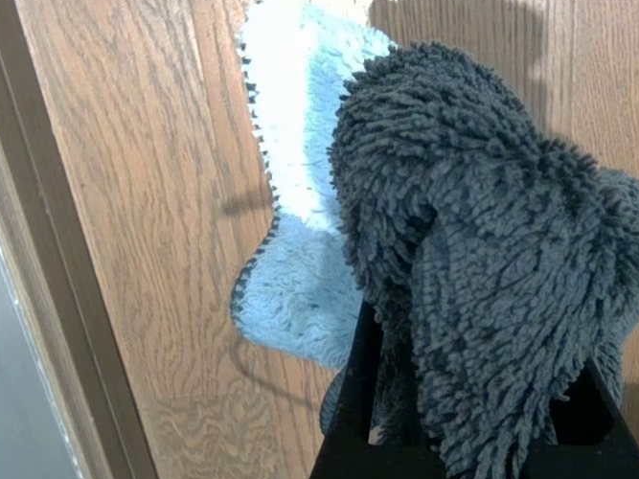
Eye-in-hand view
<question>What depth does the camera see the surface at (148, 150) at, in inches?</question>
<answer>Around 20.6 inches.</answer>
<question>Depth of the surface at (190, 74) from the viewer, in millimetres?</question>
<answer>It's roughly 495 millimetres from the lens.</answer>
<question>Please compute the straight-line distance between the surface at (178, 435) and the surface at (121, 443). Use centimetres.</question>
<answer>It comes to 5.5 centimetres.</answer>
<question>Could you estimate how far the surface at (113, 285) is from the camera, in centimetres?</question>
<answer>Approximately 57.4 centimetres.</answer>
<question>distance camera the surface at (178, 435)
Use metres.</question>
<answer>Somewhere near 0.624 metres.</answer>
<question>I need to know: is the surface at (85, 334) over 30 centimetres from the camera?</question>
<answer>Yes</answer>
